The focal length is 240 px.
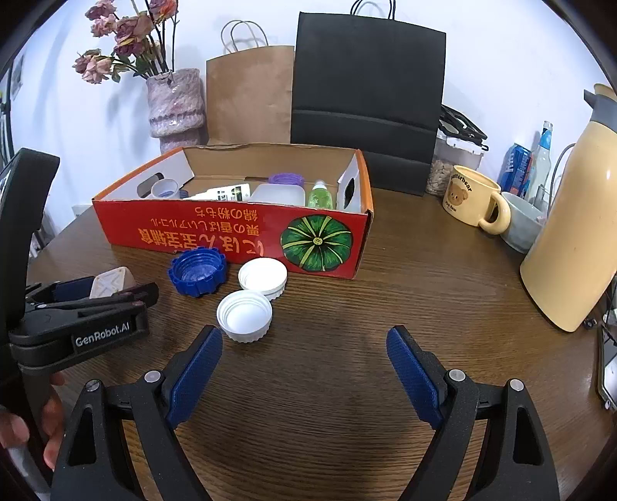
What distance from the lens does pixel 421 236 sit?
0.910 ft

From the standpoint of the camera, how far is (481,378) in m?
0.13

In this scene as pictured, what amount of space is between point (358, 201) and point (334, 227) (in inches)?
1.97

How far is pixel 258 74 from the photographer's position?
33.9 cm

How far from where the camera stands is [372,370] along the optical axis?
146mm

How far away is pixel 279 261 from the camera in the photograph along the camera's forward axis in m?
0.21

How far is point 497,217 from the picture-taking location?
0.28 m

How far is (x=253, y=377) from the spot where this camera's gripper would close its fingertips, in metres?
0.05

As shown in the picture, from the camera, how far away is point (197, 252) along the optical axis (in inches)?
8.20

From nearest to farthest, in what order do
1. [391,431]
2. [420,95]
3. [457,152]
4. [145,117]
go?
[391,431], [420,95], [457,152], [145,117]

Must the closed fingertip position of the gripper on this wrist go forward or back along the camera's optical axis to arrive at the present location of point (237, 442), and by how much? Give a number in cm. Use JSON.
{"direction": "back", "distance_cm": 2.5}

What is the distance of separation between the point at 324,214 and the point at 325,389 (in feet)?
0.40

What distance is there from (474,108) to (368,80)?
0.905ft

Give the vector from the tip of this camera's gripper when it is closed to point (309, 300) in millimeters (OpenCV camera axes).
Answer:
(3, -4, 64)

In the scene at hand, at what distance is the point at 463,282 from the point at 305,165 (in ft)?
0.94

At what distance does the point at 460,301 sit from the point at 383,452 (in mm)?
160

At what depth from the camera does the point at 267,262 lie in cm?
20.4

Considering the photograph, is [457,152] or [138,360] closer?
[138,360]

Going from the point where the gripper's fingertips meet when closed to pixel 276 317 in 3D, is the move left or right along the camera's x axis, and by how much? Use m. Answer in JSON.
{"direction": "left", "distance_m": 0.024}

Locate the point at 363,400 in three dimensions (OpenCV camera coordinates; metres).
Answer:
(0.037, 0.089, 0.129)

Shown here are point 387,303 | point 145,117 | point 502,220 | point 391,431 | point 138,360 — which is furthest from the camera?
point 145,117

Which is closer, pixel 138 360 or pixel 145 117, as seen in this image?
pixel 138 360

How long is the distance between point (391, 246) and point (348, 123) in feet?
0.75

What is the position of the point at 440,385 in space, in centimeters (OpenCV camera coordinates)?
(4.6, 4.2, 6.3)

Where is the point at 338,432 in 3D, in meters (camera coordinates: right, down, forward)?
(0.020, 0.102, 0.113)

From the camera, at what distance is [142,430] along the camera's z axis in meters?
0.04
